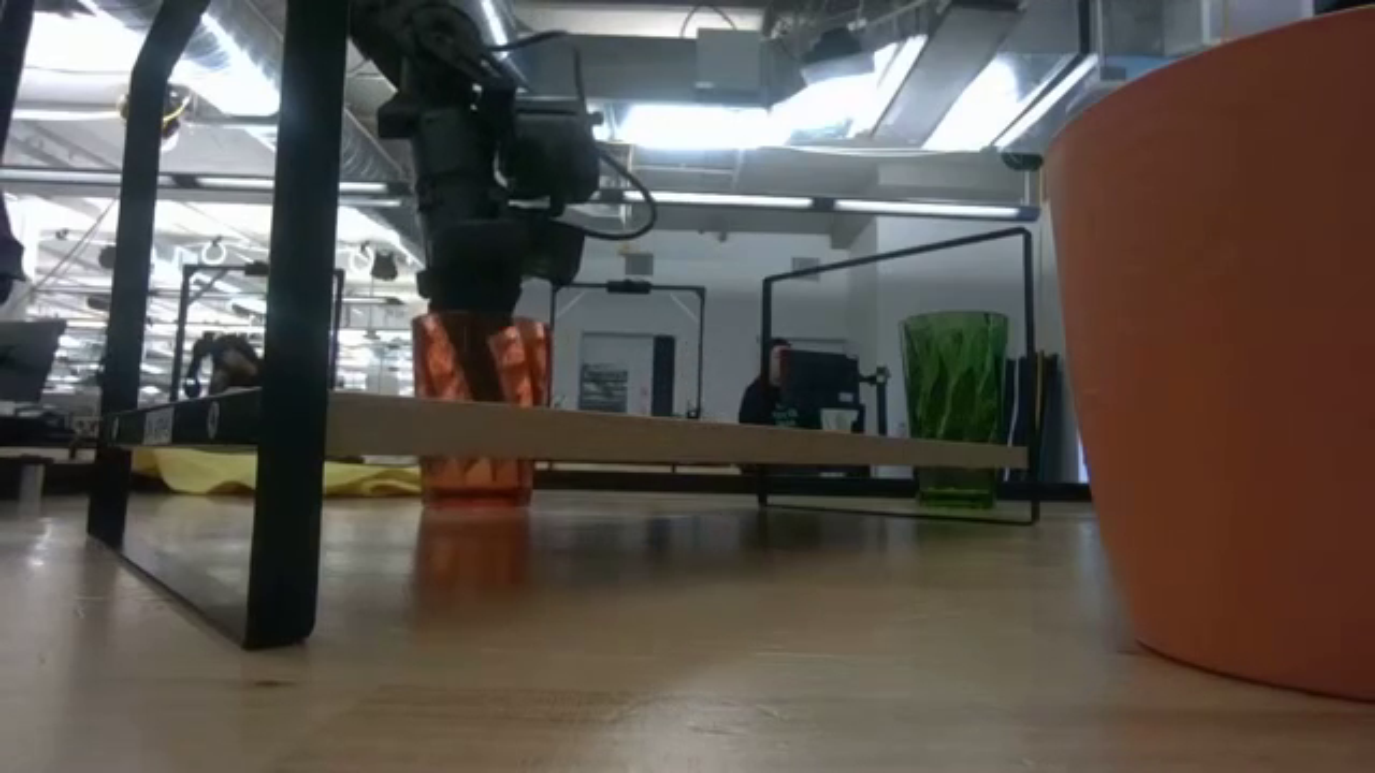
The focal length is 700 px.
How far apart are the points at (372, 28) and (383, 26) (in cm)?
1.5
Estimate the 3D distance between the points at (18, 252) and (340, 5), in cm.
25.1
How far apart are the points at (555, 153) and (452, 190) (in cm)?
8.2
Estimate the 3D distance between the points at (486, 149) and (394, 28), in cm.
9.3
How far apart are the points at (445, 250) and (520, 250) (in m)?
0.04
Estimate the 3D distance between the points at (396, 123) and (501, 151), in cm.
7.4
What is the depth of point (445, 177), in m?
0.47
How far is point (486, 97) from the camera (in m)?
0.50
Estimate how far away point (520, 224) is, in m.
0.42
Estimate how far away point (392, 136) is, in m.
0.50
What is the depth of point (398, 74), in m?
0.50
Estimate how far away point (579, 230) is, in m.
0.50
